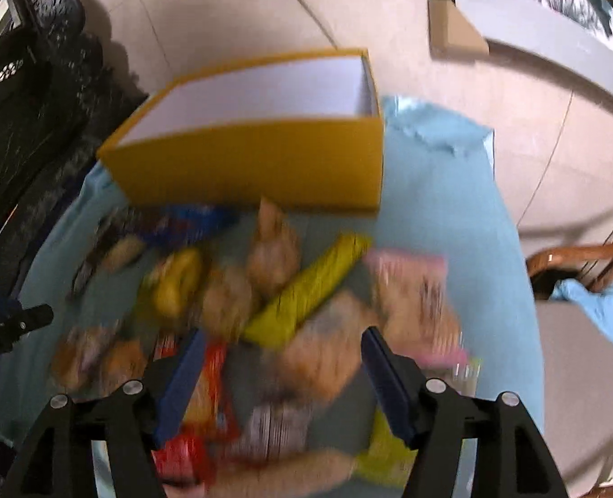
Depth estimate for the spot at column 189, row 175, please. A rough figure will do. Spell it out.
eleven inches
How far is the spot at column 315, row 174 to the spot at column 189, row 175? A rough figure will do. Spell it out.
five inches
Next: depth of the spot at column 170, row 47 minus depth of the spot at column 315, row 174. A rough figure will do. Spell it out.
five inches
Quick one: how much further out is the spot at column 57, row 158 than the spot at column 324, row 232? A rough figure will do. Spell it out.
three inches
